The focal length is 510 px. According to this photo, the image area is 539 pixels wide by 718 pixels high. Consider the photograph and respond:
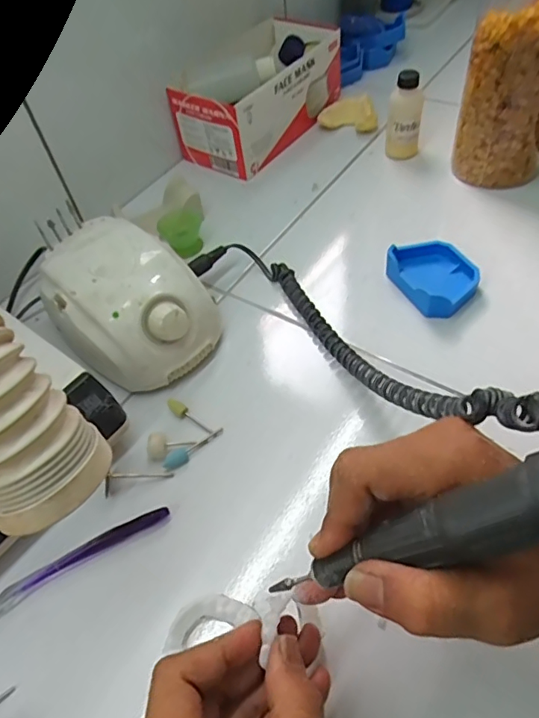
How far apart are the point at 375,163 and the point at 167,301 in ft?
1.078

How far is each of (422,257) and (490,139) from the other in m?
0.138

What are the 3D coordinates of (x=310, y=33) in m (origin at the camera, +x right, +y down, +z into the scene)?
(0.049, -0.393, 0.621)

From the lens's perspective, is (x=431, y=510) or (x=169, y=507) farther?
(x=169, y=507)

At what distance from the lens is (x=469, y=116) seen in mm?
495

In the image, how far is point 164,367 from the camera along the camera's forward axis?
403mm

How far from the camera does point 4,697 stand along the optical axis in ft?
0.975

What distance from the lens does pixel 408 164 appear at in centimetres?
56.8

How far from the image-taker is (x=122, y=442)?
1.290ft

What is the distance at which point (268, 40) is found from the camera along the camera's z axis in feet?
2.183

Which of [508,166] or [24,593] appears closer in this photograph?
[24,593]

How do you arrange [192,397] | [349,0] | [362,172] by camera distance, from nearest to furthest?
1. [192,397]
2. [362,172]
3. [349,0]

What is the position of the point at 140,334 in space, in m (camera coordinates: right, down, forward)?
(-0.097, -0.018, 0.388)

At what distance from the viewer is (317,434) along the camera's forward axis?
383 mm

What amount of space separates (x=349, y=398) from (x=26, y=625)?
0.861 feet

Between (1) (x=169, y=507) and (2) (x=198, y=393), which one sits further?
(2) (x=198, y=393)

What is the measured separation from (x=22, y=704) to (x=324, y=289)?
0.375 metres

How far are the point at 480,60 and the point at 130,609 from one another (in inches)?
20.47

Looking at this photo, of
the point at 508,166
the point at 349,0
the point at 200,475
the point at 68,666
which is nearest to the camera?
the point at 68,666

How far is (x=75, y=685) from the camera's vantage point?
0.987 feet

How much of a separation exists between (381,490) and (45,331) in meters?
0.377

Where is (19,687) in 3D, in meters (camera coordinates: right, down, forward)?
(-0.146, 0.192, 0.300)

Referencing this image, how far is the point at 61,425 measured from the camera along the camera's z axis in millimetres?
242
